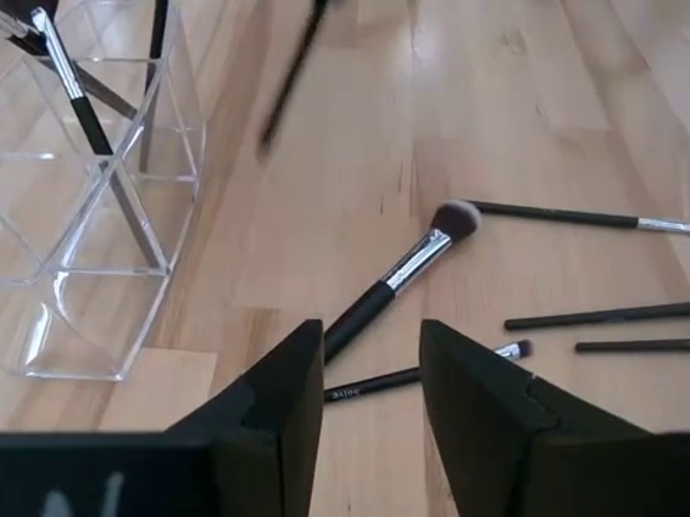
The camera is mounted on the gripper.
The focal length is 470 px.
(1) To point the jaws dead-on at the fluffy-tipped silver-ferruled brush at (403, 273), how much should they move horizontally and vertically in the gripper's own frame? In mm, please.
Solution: It's 24 millimetres to the right and 27 millimetres down.
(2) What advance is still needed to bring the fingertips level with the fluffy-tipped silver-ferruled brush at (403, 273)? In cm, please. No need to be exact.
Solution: Estimated 12 centimetres.
